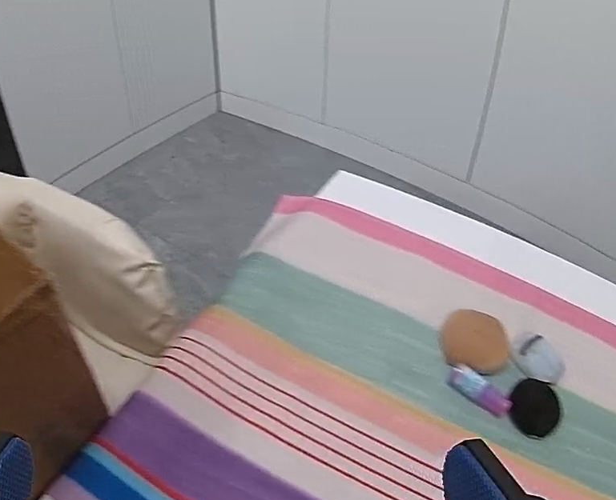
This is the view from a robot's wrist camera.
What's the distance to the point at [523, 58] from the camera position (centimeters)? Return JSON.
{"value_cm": 100.3}

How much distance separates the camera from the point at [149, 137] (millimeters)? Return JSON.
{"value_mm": 1461}

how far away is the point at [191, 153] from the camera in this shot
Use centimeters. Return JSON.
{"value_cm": 148.5}

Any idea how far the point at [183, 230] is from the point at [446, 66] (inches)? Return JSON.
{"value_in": 30.9}

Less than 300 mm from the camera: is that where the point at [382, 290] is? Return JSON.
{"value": false}

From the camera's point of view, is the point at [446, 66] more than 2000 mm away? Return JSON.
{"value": false}

